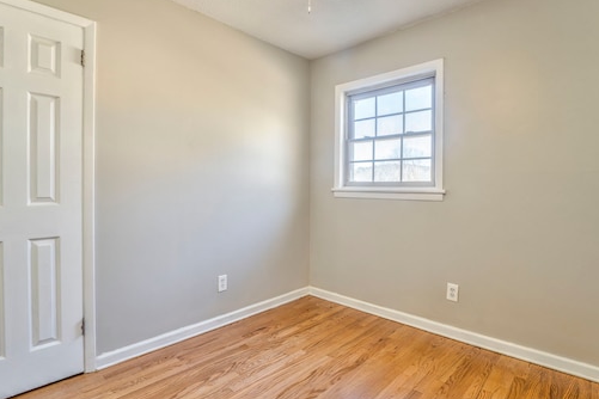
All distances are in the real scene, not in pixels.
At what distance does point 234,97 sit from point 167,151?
77cm

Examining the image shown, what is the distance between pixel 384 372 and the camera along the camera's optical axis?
6.82 feet

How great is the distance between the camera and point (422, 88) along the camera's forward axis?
9.20ft

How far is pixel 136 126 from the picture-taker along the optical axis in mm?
2241

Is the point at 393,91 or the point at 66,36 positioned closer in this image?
the point at 66,36

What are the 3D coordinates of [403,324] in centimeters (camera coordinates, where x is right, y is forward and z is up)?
(88, 281, -106)

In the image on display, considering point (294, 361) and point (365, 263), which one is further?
point (365, 263)

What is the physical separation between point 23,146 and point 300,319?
2285 mm

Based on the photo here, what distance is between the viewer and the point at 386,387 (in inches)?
75.5

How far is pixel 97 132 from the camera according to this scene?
2.06 meters

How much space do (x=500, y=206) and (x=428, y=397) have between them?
1360 mm

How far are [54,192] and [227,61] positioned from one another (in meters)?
1.61

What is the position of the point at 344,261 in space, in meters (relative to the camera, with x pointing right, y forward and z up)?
(0.45, 3.27, -0.61)

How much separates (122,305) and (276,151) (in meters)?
1.82

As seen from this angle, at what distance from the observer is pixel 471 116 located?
2.47 meters

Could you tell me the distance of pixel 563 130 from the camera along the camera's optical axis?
2097 millimetres

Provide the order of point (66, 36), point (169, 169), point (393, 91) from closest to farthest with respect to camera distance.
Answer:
point (66, 36), point (169, 169), point (393, 91)

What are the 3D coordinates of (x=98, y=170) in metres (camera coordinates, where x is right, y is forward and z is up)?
(-1.25, 2.08, 0.18)

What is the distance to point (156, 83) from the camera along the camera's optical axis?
91.9 inches

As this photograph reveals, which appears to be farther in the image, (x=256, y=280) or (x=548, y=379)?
(x=256, y=280)

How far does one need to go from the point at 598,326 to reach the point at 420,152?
5.34 ft

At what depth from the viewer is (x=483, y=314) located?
2422mm

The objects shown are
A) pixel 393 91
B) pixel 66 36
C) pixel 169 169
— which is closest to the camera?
pixel 66 36
